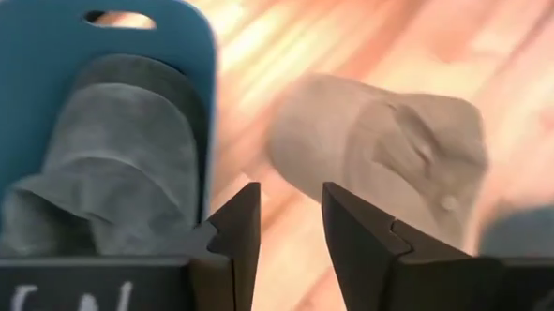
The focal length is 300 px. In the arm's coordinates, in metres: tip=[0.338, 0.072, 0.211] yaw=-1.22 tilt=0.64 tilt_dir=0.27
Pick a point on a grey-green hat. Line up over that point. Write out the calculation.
Grey-green hat: pixel (123, 152)
Spot straight below the gripper: (262, 222)
Offset right in the image ≈ -0.116 m
Offset up in the image ≈ 0.050 m
Image right, in the arm's axes = (cos(yaw), sin(yaw)) = (cos(-1.22), sin(-1.22)) = (0.344, -0.939)
Image up, in the arm's axes = (-sin(yaw), cos(yaw)) = (0.939, 0.344)
Move = offset right × image right + offset up × image up = -0.116 × (0.344, -0.939) + 0.050 × (0.939, 0.344) = (0.007, 0.126) m
Goal = tip + move = (0.338, 0.072) + (0.007, 0.126) = (0.345, 0.198) m
Distance to move = √(0.007² + 0.126²) = 0.126 m
Lined up before the move (within 0.02 m)? 0.126 ≥ 0.02, so no
